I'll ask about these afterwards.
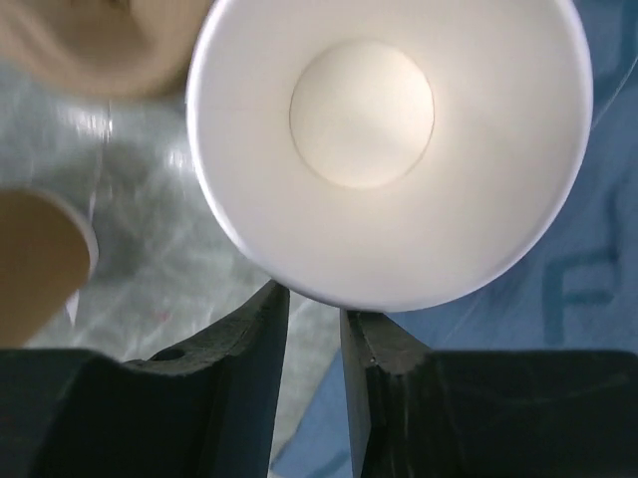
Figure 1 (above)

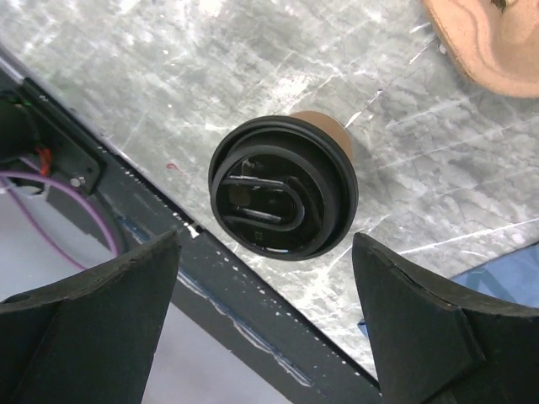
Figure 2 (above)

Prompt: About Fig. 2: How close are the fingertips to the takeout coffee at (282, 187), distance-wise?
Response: 1.4 inches.

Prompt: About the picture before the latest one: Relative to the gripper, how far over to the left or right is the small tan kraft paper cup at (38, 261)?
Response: 4.6 inches left.

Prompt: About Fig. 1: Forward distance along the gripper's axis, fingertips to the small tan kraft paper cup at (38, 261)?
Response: 0.6 inches.

